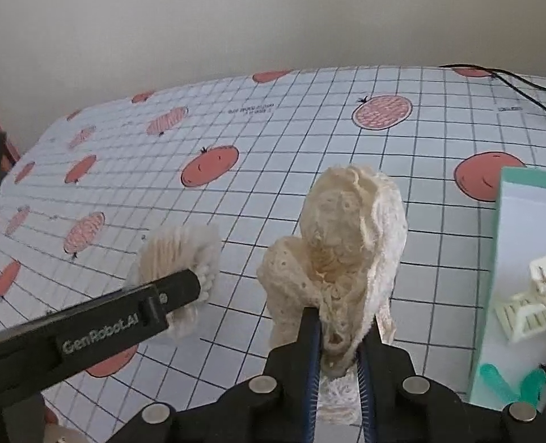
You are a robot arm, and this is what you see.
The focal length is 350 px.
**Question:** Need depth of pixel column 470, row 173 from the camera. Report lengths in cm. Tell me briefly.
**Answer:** 26.3 centimeters or so.

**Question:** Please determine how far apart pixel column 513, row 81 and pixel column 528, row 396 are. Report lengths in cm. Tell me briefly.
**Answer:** My estimate is 36.9 centimeters.

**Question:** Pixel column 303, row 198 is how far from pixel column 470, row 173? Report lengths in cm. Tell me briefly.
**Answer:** About 14.9 centimeters, straight-line.

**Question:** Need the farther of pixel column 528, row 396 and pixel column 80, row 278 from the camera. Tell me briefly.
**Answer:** Looks like pixel column 80, row 278.

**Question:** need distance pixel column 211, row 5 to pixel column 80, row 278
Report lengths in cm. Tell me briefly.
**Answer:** The distance is about 48.2 centimeters.

